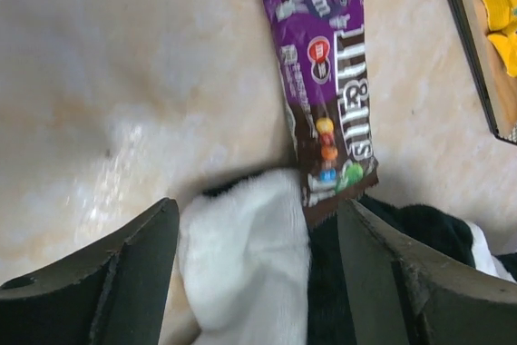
The loose bag at 325,94 is at a depth of 19.0 cm.
Laterally, the loose bag at 325,94 lies away from the gripper tips by 3.3 cm right.
